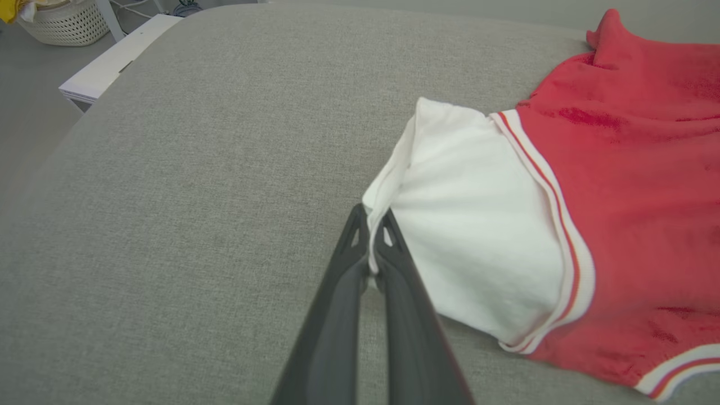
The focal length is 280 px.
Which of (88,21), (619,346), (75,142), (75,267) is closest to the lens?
(619,346)

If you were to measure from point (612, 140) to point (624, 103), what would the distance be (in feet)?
0.164

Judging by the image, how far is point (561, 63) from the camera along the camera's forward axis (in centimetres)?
26.1

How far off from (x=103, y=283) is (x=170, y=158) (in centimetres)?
9.9

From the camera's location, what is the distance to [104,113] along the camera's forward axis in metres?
0.256

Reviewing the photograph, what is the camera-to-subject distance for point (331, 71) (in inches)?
10.38

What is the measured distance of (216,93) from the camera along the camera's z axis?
0.832ft

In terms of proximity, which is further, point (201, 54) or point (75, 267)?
point (201, 54)

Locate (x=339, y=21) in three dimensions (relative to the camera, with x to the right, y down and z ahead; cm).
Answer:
(-2.3, -20.3, 32.1)

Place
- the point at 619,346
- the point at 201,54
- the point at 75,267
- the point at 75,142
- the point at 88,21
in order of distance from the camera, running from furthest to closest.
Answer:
the point at 88,21, the point at 201,54, the point at 75,142, the point at 75,267, the point at 619,346

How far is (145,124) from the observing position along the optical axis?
0.783ft

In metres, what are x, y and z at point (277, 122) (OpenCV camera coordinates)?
(-0.069, -0.060, 0.231)

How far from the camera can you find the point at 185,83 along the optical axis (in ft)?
0.870

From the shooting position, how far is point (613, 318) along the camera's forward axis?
152mm

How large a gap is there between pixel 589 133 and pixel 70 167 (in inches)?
16.84

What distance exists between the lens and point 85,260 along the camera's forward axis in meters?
0.178

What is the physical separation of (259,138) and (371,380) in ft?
0.613

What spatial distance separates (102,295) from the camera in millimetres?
167

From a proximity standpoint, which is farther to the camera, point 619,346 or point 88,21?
point 88,21

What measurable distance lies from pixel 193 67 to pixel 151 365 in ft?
0.885

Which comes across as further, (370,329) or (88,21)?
(88,21)

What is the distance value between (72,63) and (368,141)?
125.0 centimetres

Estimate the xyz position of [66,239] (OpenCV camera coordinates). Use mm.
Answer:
(-209, 33, 186)
